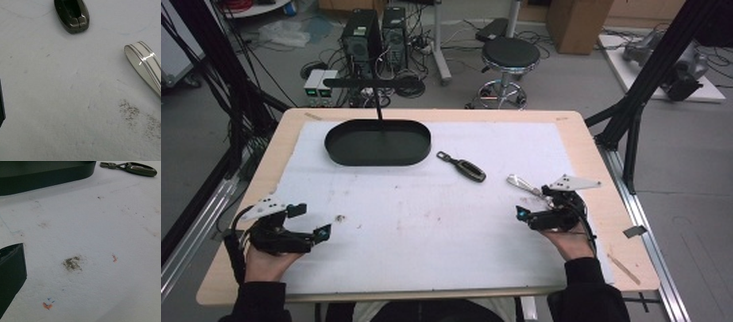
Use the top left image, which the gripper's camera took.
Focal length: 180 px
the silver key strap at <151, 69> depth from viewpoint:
0.179 meters.
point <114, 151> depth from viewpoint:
0.147 meters.
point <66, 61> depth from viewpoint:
0.204 meters.
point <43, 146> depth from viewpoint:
0.149 meters.
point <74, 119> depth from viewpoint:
0.164 meters.
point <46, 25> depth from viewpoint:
0.242 meters.
